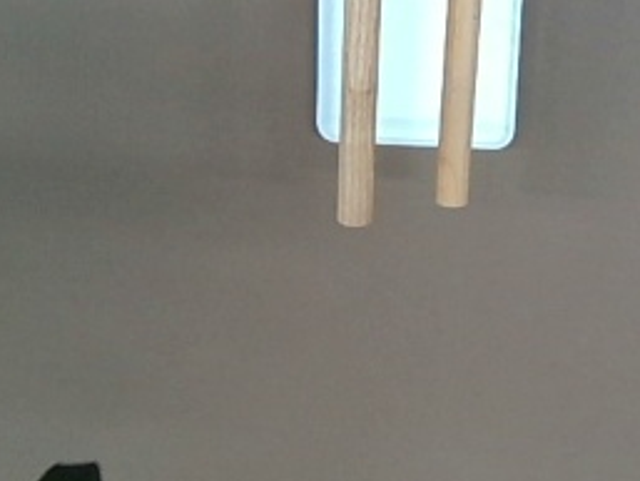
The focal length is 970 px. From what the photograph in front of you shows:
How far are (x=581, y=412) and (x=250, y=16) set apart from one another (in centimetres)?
29.5

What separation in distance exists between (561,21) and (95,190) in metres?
0.271

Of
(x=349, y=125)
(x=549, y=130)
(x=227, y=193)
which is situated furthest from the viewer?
(x=227, y=193)

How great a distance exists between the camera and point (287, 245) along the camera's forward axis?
55.2 cm

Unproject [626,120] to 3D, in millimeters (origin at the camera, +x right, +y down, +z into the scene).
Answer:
(165, -64, 502)

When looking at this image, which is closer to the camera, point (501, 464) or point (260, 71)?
point (260, 71)

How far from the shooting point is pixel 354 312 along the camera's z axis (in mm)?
562

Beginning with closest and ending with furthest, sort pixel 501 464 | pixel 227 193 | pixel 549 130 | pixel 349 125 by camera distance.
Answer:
1. pixel 349 125
2. pixel 549 130
3. pixel 227 193
4. pixel 501 464

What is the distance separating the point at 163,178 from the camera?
547 millimetres

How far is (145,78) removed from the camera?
52.8cm

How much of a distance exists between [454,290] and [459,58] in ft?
0.576

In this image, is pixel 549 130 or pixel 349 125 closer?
pixel 349 125

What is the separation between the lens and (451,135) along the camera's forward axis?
419 mm

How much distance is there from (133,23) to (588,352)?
0.312 metres

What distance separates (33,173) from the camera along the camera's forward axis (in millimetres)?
556

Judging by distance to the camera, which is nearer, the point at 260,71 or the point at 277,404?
the point at 260,71

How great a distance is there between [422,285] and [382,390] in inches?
2.73

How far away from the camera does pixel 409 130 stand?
512mm

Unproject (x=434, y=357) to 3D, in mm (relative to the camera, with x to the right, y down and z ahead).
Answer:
(67, 66, 566)

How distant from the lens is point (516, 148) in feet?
1.691

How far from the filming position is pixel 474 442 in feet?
1.908

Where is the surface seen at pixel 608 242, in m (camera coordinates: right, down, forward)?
(0.161, 0.002, 0.527)

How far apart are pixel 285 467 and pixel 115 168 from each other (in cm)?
20.4
